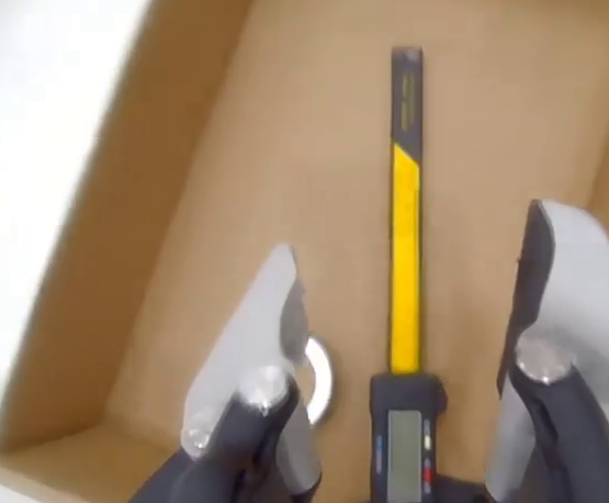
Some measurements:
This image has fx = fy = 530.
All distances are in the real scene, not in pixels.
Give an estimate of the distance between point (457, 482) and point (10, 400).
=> around 7 inches
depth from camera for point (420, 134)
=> around 10 inches
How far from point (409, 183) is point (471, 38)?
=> around 3 inches
